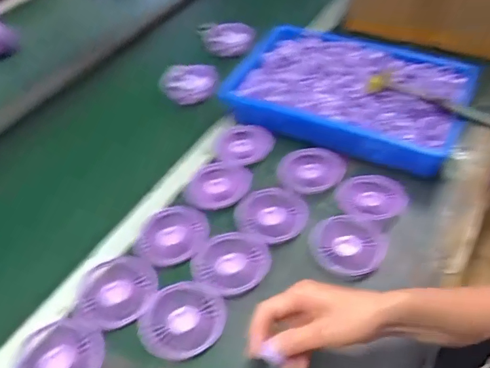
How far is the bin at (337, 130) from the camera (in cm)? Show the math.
Endpoints: (238, 64), (463, 129)
True size: about 40.6 cm
Apparent size = sqrt((463 - 238)^2 + (129 - 64)^2) = 234 px
Focal length: about 430 px
Depth = focal length * true size / apparent size = 430 * 40.6 / 234 = 74.6 cm
